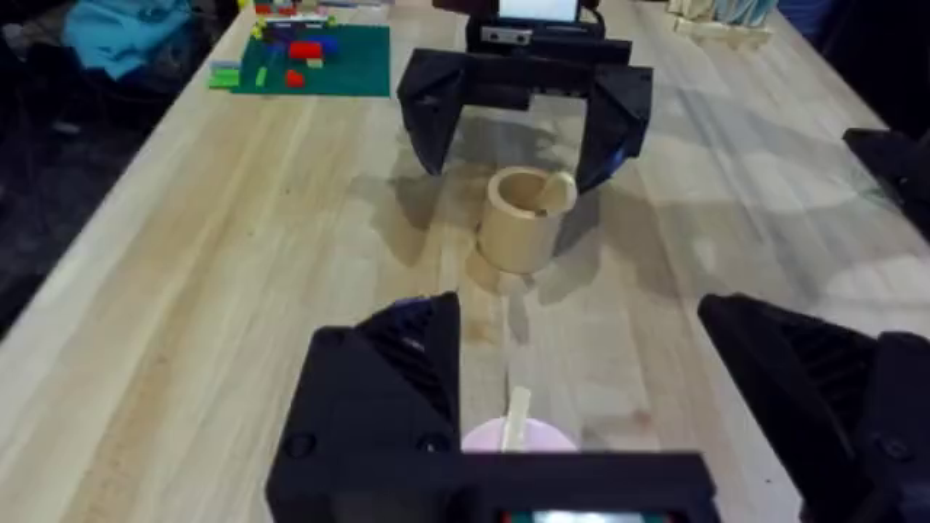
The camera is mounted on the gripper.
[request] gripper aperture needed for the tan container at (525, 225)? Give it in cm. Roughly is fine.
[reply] Approx. 6 cm.
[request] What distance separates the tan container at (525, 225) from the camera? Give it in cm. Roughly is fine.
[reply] Approx. 37 cm.
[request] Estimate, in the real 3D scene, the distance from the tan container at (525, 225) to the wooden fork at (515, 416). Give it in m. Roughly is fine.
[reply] Approx. 0.13 m.
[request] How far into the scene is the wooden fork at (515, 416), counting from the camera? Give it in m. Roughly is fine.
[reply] Approx. 0.31 m.
